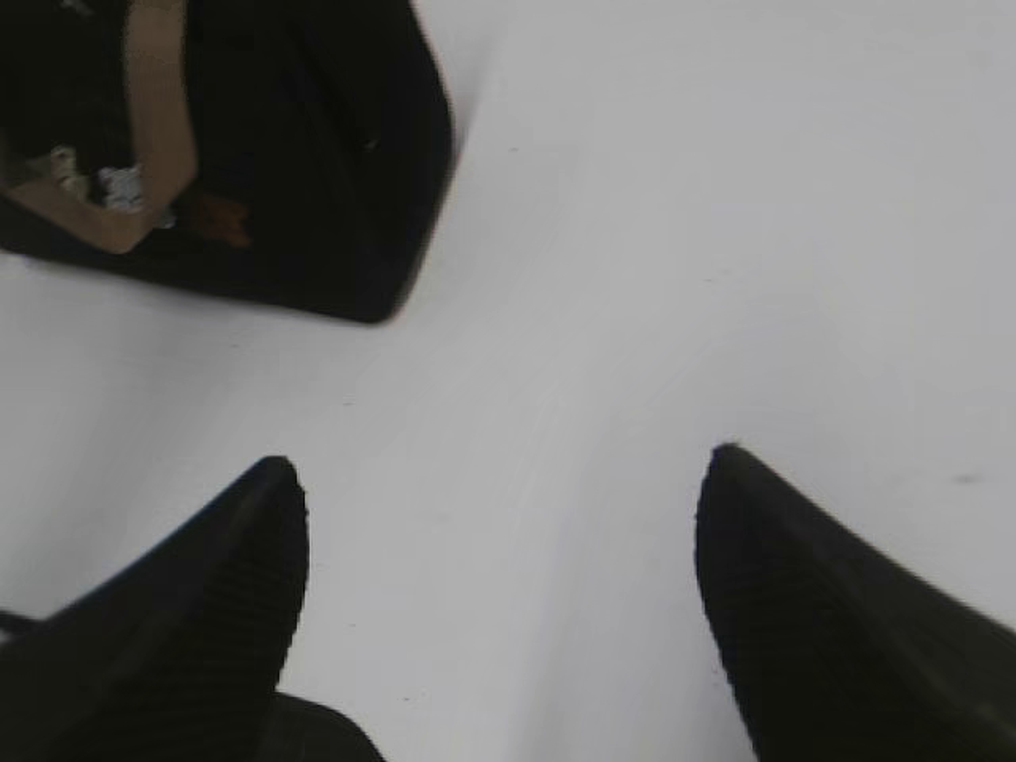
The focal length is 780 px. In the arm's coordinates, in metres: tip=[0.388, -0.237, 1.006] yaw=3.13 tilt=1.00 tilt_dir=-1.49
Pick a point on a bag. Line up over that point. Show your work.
Bag: pixel (319, 173)
Going straight down, the gripper lands at: (574, 717)
Gap right in the image ≈ -0.103 m
Gap up in the image ≈ 0.226 m
Image right, in the arm's axes = (cos(yaw), sin(yaw)) = (cos(3.13), sin(3.13)) = (-1.000, 0.012)
Image up, in the arm's axes = (-sin(yaw), cos(yaw)) = (-0.012, -1.000)
Move = gap right × image right + gap up × image up = -0.103 × (-1.000, 0.012) + 0.226 × (-0.012, -1.000) = (0.100, -0.227) m
Target = tip + move = (0.388, -0.237) + (0.100, -0.227) = (0.488, -0.464) m
Distance to move = √(0.100² + (-0.227)²) = 0.248 m
Lined up already (within 0.02 m)? 0.248 ≥ 0.02, so no
